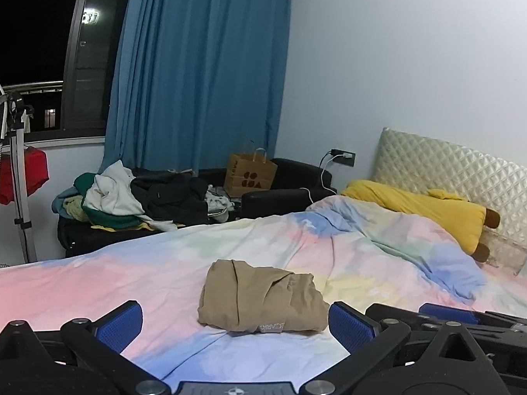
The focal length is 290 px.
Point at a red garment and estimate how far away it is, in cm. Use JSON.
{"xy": [36, 166], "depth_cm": 113.5}
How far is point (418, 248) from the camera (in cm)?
86.3
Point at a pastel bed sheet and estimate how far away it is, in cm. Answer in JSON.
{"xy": [365, 254], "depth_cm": 88.6}
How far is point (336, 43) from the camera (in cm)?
160.0
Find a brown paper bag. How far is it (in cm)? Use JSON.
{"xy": [249, 171], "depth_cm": 184.7}
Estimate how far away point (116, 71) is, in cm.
137.2
